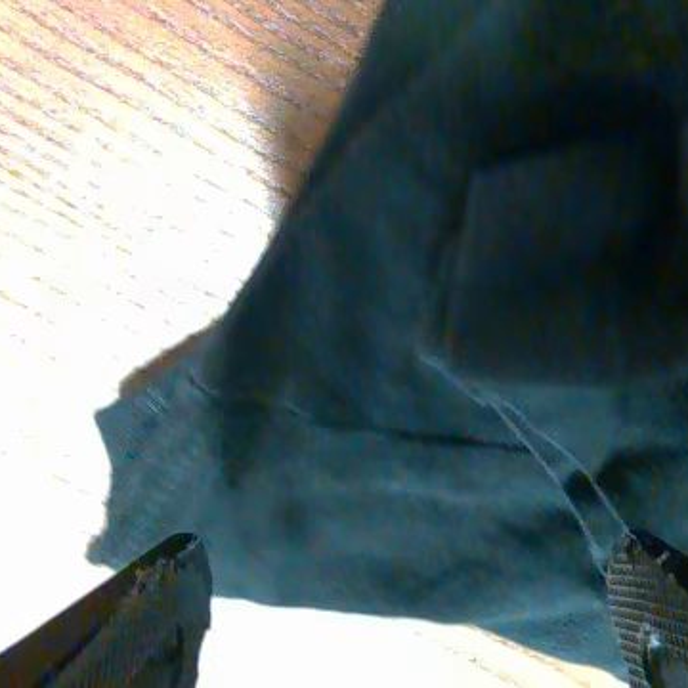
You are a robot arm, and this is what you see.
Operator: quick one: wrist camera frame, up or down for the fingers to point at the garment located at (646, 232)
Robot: up
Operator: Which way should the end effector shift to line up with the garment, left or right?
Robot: right
